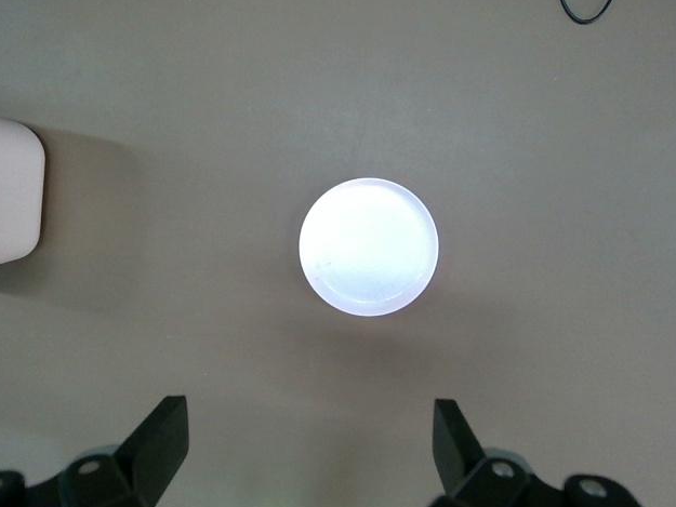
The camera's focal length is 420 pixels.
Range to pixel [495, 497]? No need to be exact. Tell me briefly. From the viewpoint of this photo, pixel [495, 497] is 9 cm away.
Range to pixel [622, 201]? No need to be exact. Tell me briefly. From the viewpoint of this photo, pixel [622, 201] is 53 cm away.
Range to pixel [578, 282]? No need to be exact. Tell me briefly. From the viewpoint of this photo, pixel [578, 282] is 55 cm away.
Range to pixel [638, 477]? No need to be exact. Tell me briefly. From the viewpoint of this photo, pixel [638, 477] is 58 cm away.
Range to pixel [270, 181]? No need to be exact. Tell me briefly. From the viewpoint of this photo, pixel [270, 181] is 58 cm away.
